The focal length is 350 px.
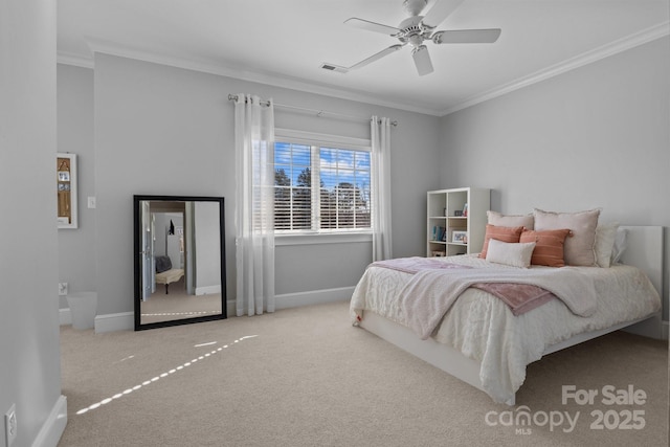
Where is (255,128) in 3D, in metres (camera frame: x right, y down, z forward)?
(-0.88, -1.06, 3.95)

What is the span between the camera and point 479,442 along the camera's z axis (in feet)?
5.52

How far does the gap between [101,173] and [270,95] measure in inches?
76.0

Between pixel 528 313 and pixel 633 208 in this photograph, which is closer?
pixel 528 313

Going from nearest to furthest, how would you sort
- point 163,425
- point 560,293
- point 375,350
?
point 163,425 < point 560,293 < point 375,350

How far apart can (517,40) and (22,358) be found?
4065mm

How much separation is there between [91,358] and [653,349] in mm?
4419

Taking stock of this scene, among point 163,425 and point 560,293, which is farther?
point 560,293

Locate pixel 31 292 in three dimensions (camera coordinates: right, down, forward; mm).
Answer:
(-1279, 292, 1497)

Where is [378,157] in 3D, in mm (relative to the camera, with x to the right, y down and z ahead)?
(579, -878, 4723)

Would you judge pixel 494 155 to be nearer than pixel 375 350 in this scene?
No

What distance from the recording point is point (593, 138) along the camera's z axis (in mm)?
3537

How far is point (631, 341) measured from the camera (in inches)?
120

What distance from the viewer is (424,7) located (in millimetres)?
2633

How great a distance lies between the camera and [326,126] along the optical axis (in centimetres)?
446

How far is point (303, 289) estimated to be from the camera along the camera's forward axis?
435 centimetres

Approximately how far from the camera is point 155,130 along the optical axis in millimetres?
3537

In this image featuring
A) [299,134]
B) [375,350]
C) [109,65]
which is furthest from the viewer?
[299,134]

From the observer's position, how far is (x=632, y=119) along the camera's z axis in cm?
324

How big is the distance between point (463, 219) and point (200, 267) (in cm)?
337

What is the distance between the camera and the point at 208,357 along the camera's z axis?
2725 mm

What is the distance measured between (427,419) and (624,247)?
2.65 m

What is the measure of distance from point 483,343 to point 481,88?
11.4ft
